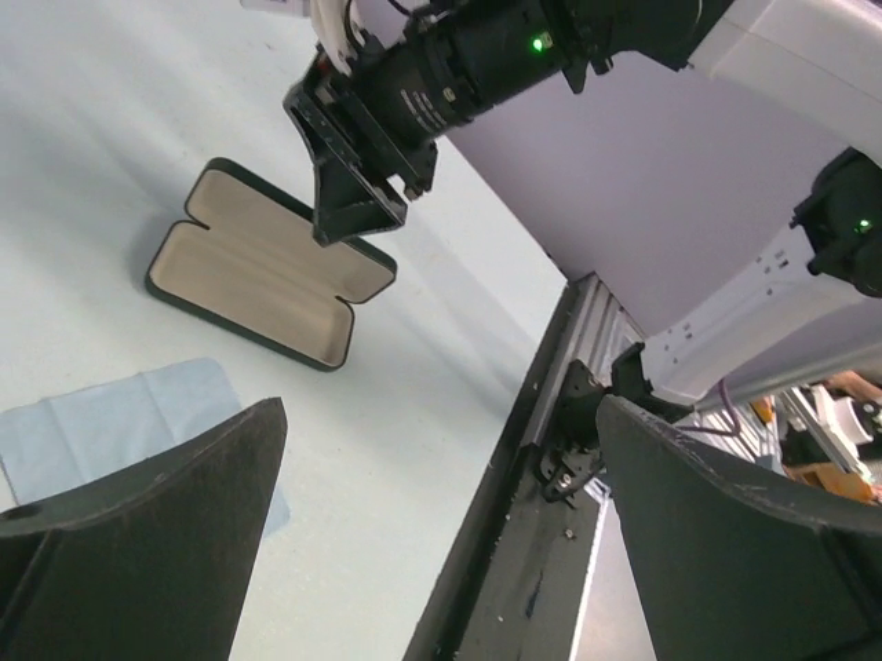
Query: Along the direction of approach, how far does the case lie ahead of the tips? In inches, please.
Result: 9.7
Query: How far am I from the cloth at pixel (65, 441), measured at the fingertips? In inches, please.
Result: 11.0
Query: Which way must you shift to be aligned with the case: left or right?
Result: left
